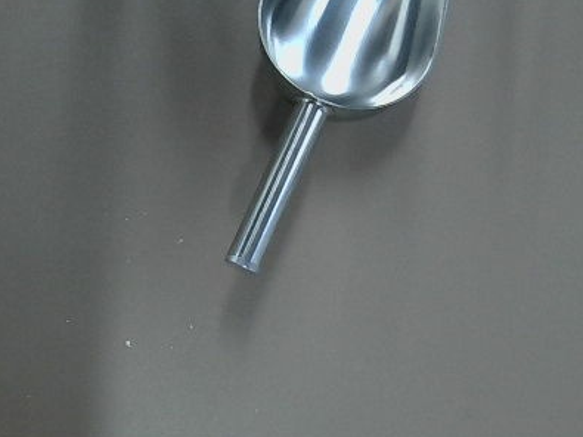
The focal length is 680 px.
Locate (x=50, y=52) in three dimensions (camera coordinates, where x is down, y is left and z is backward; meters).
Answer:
(-0.096, 0.138, -0.390)

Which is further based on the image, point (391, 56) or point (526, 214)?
point (526, 214)

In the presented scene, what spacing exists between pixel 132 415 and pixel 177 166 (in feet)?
0.483

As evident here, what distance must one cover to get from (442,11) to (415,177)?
9.3 cm

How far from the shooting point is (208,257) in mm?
394

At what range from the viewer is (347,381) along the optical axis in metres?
0.401

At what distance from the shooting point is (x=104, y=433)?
37.9 cm

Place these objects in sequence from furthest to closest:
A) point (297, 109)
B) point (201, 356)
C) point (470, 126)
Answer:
point (470, 126), point (201, 356), point (297, 109)

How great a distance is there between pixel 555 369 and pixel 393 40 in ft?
0.710

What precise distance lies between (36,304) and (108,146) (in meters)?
0.100

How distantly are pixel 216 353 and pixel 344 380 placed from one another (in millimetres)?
77

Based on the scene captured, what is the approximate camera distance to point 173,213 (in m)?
0.393

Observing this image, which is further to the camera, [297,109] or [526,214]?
[526,214]

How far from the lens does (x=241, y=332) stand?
1.292 feet

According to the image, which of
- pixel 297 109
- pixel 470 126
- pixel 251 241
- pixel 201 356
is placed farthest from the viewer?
pixel 470 126

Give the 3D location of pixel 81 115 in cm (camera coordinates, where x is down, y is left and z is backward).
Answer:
(-5.9, 12.1, -39.0)

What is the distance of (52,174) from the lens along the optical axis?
38.5 cm

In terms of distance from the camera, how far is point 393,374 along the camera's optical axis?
1.327 ft

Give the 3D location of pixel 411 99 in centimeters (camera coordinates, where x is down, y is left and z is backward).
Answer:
(-7.0, -7.0, -41.7)

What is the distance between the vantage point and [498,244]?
0.418 metres

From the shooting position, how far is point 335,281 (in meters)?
0.404

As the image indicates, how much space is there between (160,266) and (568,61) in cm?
27.3

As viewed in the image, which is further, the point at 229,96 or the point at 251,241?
the point at 229,96
